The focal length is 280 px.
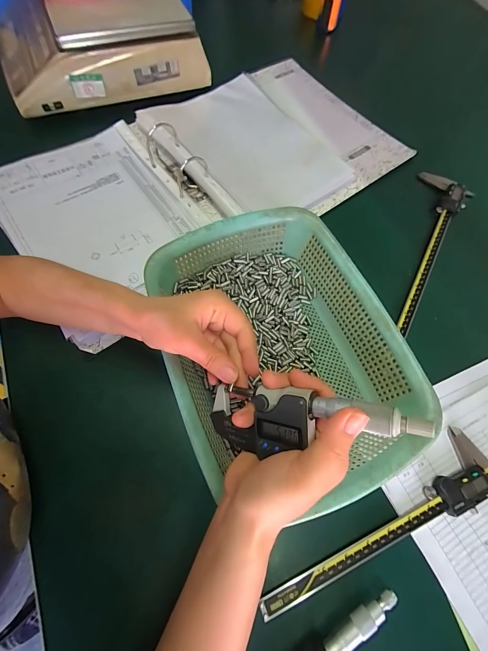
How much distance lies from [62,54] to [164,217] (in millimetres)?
260

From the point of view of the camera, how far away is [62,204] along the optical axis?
0.395 metres

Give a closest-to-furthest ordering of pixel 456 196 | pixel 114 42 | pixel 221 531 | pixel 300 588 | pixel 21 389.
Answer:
pixel 221 531
pixel 300 588
pixel 21 389
pixel 114 42
pixel 456 196

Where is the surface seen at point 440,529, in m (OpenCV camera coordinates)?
(0.201, 0.209, 0.288)

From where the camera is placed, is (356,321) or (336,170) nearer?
(356,321)

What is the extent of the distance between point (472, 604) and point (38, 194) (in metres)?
0.680

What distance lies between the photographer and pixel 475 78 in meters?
0.895

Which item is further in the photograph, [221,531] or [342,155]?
[342,155]

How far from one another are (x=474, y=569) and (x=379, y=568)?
88 mm

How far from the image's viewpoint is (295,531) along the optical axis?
1.001 feet

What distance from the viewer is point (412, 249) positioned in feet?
1.448

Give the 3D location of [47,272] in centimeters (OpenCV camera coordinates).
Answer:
(-19.1, -5.2, 27.5)

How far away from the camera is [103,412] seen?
1.166 feet

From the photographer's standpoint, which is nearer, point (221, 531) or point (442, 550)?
point (221, 531)

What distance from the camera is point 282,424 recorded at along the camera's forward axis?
0.198 m

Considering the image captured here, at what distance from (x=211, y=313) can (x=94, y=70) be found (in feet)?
1.463

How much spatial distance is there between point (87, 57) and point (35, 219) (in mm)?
241

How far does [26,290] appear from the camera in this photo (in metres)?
0.274

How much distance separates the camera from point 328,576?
267mm

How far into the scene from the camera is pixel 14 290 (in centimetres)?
27.7

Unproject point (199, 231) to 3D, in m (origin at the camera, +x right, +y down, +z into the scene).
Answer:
(-0.050, -0.107, 0.321)

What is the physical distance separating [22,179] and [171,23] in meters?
0.308

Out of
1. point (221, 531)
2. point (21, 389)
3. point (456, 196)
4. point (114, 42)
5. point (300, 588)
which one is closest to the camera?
point (221, 531)
